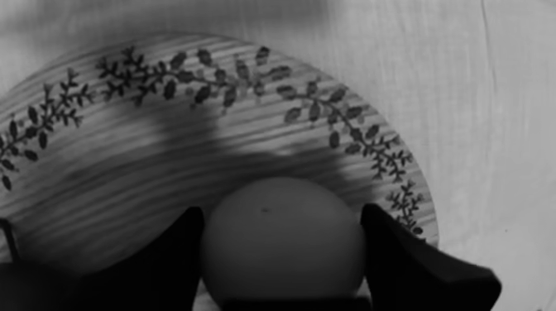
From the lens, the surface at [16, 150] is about 116 mm away.
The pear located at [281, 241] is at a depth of 111 mm.
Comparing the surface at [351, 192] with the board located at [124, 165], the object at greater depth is the surface at [351, 192].
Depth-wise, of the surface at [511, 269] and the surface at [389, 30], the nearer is the surface at [389, 30].
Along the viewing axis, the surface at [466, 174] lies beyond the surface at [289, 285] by 90 mm.
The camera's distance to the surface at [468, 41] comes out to 174 mm.
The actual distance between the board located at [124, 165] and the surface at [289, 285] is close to 89 mm.
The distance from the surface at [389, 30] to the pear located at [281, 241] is 126 mm.
